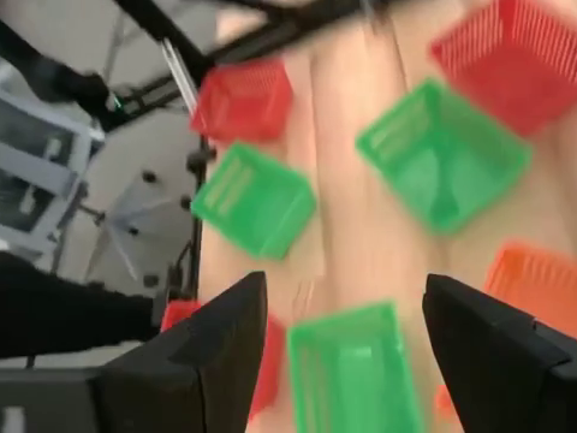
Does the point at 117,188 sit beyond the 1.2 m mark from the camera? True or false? true
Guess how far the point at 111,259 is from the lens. 1.89 m
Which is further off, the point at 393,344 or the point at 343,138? the point at 343,138
